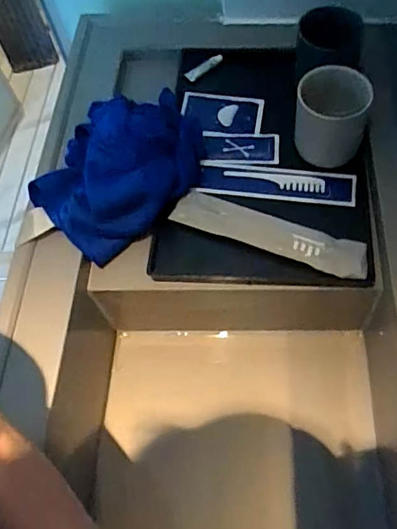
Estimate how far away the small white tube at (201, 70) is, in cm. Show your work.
Opposite edges: (186, 79), (222, 56)
Real span: about 6.0 cm
Apparent span = sqrt((222 - 186)^2 + (79 - 56)^2) = 43 px
Focal length: about 480 px
Distance = focal length * real span / apparent span = 480 * 6.0 / 43 = 67.0 cm
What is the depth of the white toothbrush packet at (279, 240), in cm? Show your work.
Opposite edges: (175, 206), (367, 266)
Real span: about 22.5 cm
Apparent span = sqrt((367 - 175)^2 + (266 - 206)^2) = 201 px
Distance = focal length * real span / apparent span = 480 * 22.5 / 201 = 53.7 cm
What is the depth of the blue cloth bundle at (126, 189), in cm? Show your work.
Opposite edges: (177, 101), (53, 225)
Real span: about 20.0 cm
Apparent span = sqrt((177 - 53)^2 + (225 - 101)^2) = 175 px
Distance = focal length * real span / apparent span = 480 * 20.0 / 175 = 54.9 cm
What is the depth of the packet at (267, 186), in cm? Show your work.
Opposite edges: (200, 177), (356, 191)
Real span: about 18.9 cm
Apparent span = sqrt((356 - 200)^2 + (191 - 177)^2) = 157 px
Distance = focal length * real span / apparent span = 480 * 18.9 / 157 = 57.8 cm
